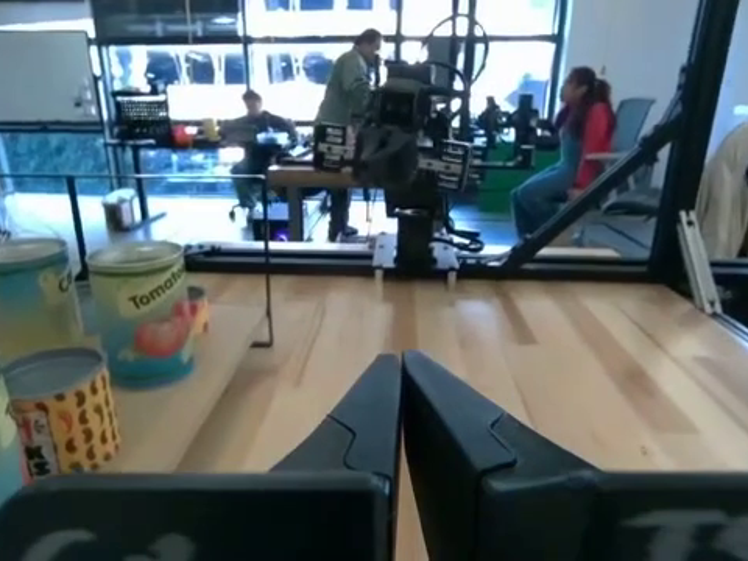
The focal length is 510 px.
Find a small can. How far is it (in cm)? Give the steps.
Pixel: (136, 270)
Endpoints: (98, 321), (188, 305)
Size in the image = √((188 − 98)² + (321 − 305)²) = 91 px
Physical size ≈ 6.4 cm
Depth = focal length × physical size / size in the image = 510 × 6.4 / 91 = 35.9 cm
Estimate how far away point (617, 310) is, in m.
0.631
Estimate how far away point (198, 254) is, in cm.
80.5
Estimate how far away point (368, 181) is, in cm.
53.4
